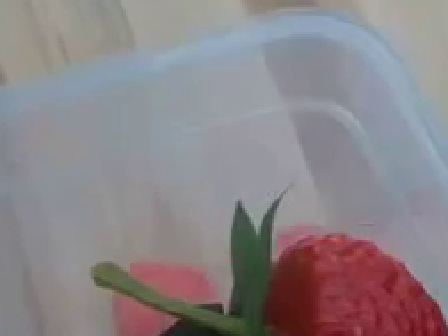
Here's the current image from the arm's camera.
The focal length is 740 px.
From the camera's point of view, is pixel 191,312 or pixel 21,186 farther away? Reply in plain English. Pixel 21,186 is the farther one.
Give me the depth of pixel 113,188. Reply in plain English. Close to 255 mm.
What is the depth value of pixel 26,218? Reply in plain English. It's 252 mm away.
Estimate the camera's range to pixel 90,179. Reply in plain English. 258 mm, roughly.
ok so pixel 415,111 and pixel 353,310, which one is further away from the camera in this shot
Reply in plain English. Pixel 415,111 is deeper.
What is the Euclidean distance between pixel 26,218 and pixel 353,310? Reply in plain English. It comes to 175 mm.
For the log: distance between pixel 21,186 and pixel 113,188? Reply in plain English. That's roughly 32 mm.
